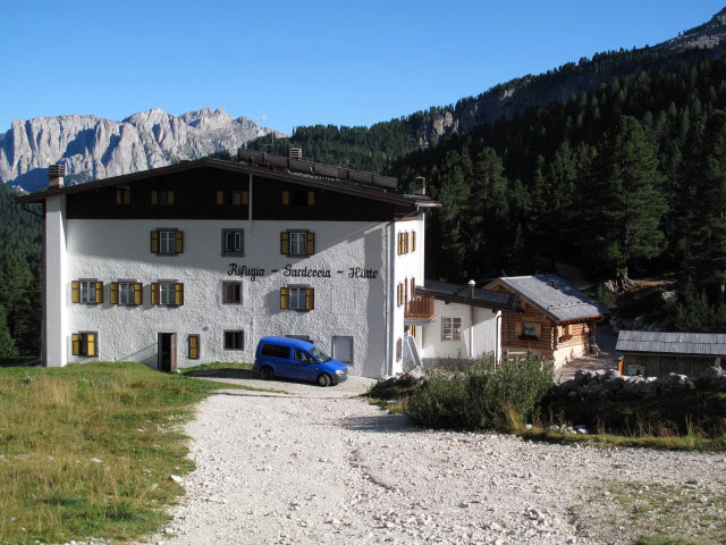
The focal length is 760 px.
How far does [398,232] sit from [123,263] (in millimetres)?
12978

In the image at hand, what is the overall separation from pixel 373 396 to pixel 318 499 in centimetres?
1358

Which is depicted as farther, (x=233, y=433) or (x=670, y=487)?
(x=233, y=433)

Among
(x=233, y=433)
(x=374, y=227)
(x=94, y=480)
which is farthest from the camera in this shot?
(x=374, y=227)

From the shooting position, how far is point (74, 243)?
1403 inches

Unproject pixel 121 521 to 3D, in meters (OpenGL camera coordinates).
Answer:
(-3.04, -3.14, -9.53)

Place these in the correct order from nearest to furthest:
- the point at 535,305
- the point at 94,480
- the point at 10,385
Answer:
the point at 94,480
the point at 10,385
the point at 535,305

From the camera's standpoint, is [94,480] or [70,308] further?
[70,308]

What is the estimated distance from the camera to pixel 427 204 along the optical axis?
41.5m

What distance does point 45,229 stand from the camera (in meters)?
35.1

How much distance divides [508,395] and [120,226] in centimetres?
2415

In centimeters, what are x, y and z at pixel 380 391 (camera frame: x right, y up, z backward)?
(58, -391, -2497)

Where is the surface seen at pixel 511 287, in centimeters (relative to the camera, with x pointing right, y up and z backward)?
(888, -92, -4541)

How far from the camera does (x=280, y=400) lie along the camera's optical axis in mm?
24234

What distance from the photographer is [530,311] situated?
45.2 m

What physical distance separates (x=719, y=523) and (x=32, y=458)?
10.7 metres

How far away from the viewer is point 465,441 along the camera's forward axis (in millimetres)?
15391

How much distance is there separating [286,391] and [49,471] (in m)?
16.2

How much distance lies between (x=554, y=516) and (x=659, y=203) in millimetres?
50458

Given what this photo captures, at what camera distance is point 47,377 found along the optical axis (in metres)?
24.8

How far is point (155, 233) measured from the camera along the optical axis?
35125 millimetres

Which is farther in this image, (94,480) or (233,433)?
(233,433)

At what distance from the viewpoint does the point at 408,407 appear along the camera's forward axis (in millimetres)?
18562
